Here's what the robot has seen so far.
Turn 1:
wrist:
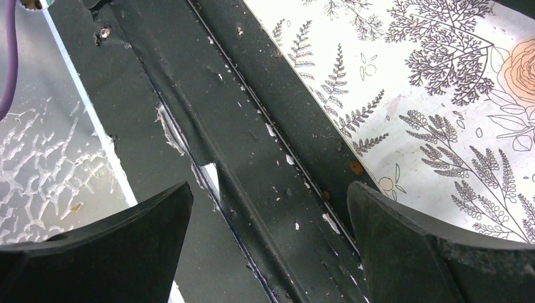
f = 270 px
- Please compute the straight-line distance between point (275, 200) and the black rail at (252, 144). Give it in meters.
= 0.042
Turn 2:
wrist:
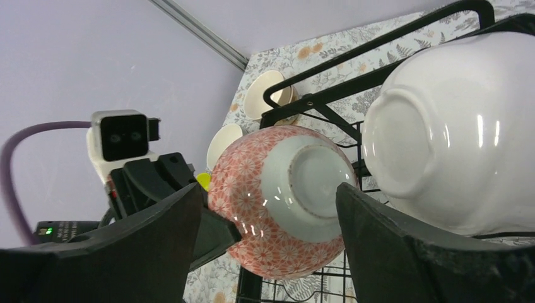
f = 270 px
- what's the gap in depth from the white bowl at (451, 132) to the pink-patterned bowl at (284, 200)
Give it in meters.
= 0.040
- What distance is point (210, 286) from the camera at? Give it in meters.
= 0.599
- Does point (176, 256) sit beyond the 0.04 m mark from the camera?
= Yes.
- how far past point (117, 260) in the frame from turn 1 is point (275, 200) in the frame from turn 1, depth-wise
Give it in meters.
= 0.103
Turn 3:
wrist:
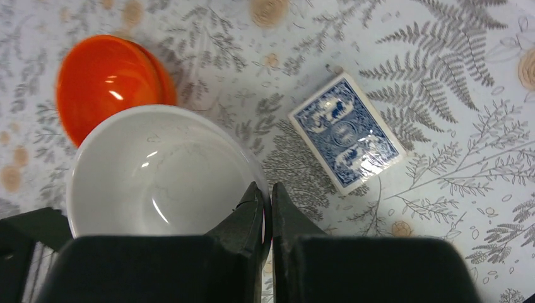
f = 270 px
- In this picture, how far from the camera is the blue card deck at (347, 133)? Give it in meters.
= 0.238
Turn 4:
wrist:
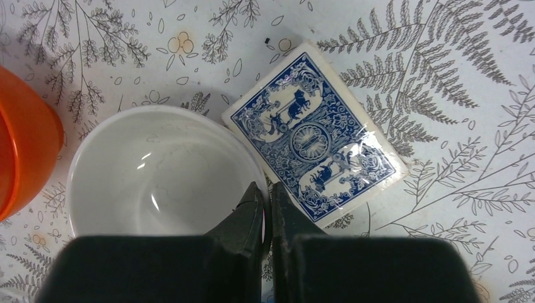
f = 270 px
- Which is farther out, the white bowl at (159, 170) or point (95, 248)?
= white bowl at (159, 170)
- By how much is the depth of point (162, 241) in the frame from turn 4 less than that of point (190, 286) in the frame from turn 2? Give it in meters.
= 0.613
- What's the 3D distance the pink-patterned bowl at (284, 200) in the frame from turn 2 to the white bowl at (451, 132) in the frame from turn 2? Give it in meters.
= 0.087
